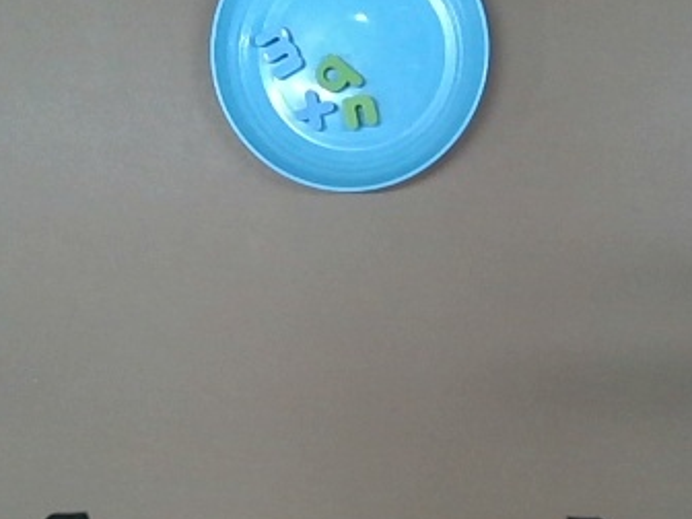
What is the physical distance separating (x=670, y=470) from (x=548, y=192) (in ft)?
0.77

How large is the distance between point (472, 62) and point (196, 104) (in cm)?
20.8

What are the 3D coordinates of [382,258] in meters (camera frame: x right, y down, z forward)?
(0.028, -0.001, 0.605)

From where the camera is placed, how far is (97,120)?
61.6cm

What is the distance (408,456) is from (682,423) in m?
0.21

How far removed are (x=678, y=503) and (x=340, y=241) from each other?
1.077ft

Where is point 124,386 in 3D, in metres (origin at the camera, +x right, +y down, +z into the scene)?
(-0.173, 0.099, 0.634)

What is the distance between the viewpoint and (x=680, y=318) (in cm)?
58.8

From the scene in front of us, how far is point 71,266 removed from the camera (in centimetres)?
62.9

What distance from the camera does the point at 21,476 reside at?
649 millimetres

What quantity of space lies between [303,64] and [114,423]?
1.037 ft

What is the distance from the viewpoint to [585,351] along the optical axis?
597 millimetres

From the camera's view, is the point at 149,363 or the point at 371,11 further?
the point at 149,363

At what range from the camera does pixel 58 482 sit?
64.7 cm

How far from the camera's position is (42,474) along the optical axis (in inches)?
25.50

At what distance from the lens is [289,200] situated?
0.61 meters

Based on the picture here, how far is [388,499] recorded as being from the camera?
62.3cm

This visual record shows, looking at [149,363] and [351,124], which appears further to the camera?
[149,363]

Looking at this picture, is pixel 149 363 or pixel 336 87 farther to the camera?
pixel 149 363

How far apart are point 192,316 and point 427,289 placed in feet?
0.60

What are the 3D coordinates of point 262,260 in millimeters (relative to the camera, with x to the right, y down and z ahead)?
(-63, 1, 614)
